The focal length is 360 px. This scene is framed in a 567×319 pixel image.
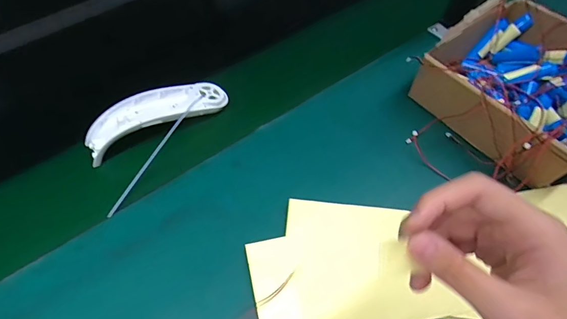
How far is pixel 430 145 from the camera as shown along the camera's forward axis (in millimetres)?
509

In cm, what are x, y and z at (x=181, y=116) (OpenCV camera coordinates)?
(-13.3, -5.5, 45.5)

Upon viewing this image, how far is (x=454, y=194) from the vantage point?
0.20 m

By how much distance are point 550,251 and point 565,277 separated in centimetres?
1.4

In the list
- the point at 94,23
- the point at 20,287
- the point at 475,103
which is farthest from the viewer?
the point at 94,23

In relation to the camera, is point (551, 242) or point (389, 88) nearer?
point (551, 242)

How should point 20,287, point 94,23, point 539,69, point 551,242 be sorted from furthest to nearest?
point 94,23 → point 539,69 → point 20,287 → point 551,242

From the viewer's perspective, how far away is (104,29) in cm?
118.3

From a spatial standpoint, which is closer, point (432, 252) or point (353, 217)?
point (432, 252)

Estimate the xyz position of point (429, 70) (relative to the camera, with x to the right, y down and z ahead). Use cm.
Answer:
(17.9, -11.0, 46.8)

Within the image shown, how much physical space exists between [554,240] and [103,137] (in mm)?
458

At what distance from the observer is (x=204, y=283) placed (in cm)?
37.1

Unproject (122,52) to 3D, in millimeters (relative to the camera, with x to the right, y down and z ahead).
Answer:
(-581, -383, 1247)

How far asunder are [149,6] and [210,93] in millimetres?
921

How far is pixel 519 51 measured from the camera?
1.755 feet

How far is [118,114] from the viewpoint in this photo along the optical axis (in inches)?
17.82

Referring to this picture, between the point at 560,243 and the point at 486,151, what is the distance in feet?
0.97

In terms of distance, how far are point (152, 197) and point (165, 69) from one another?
3.451ft

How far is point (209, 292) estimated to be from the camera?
36.5 centimetres

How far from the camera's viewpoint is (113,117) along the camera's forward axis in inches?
17.73

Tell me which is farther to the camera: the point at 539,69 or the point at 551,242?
the point at 539,69

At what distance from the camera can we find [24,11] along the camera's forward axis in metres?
1.74

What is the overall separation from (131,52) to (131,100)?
3.054ft
